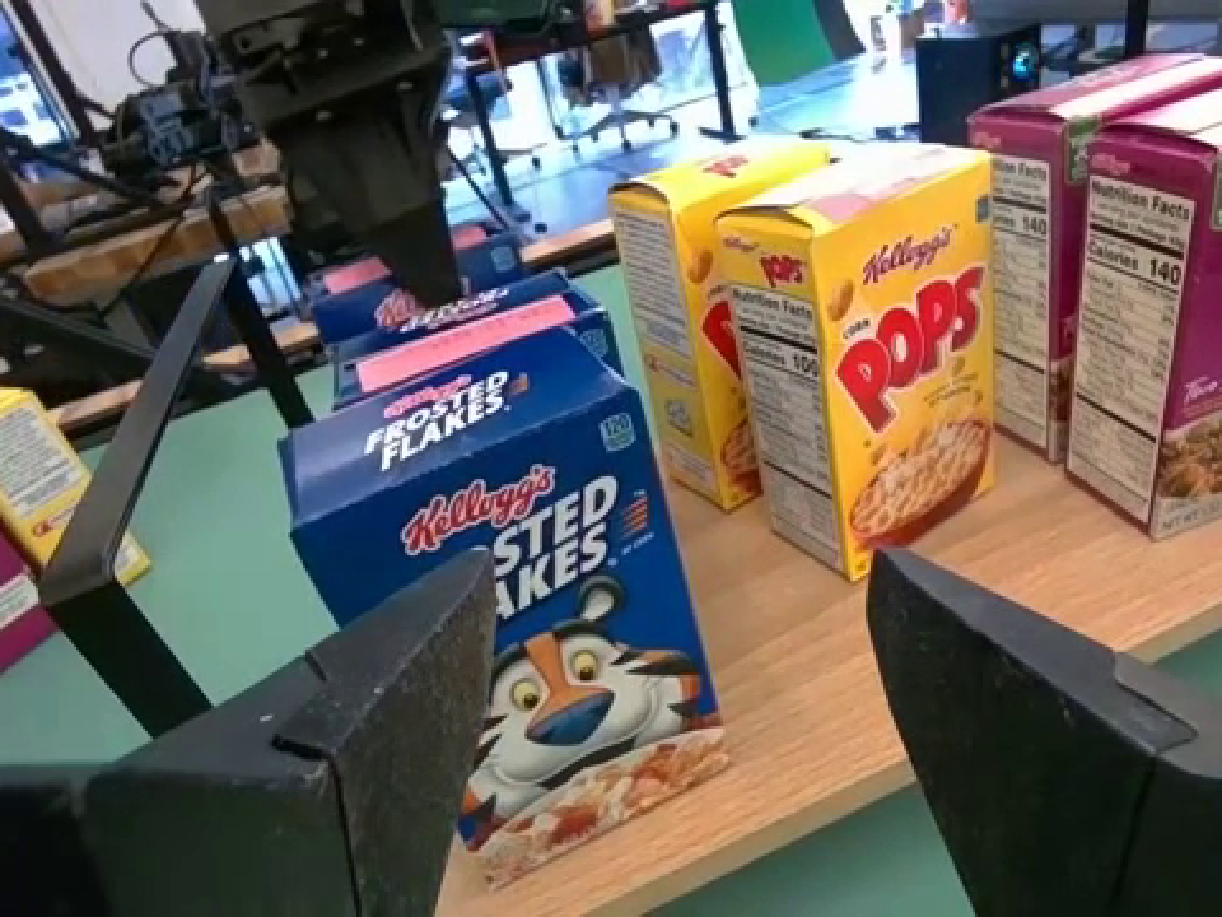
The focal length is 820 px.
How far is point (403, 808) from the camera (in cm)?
7.3
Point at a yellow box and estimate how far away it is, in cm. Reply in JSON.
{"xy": [859, 245], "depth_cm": 21.4}
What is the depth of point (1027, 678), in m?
0.071
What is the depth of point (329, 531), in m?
0.149
